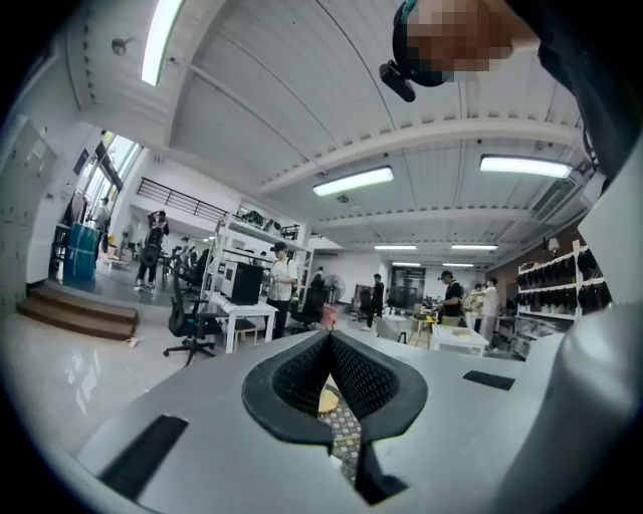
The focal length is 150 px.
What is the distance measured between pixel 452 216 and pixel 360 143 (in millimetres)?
2315

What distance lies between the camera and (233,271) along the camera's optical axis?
156.1 centimetres

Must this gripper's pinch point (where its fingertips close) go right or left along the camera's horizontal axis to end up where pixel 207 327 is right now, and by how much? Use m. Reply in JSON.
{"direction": "left", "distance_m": 1.283}

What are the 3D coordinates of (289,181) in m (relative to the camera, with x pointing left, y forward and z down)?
(0.567, 2.335, -1.252)

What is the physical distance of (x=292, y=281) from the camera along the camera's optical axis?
223.6 centimetres

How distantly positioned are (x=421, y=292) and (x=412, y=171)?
16.745 feet

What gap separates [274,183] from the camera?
256.0 centimetres

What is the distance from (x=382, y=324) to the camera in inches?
83.27

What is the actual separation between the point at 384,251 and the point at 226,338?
527.9 centimetres

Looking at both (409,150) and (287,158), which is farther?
(287,158)

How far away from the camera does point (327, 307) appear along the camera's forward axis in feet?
10.85

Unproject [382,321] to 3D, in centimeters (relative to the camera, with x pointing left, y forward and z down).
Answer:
(-88.6, 212.2, 99.8)

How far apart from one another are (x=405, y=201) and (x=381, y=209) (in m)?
0.58

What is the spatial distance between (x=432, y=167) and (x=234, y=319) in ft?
10.18

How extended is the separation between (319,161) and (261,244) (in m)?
6.35

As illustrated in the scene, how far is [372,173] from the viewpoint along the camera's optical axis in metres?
1.63

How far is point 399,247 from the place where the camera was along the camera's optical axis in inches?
170.22

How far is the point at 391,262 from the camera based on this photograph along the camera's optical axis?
5.80 meters

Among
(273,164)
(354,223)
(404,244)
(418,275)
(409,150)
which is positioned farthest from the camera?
(418,275)

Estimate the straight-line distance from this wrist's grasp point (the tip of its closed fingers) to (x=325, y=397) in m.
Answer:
0.77

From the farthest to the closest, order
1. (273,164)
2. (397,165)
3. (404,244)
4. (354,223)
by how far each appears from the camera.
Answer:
(404,244) > (354,223) > (273,164) > (397,165)

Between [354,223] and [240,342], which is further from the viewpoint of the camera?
[354,223]

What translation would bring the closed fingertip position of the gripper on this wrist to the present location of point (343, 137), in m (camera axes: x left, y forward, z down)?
(-0.225, 1.453, -1.514)

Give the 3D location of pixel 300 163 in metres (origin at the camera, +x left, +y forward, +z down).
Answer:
(0.360, 2.133, -1.459)

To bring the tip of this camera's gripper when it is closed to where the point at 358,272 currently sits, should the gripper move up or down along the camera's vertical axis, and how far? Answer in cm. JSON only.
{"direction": "down", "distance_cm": 57.4}

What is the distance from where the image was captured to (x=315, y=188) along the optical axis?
7.113 ft
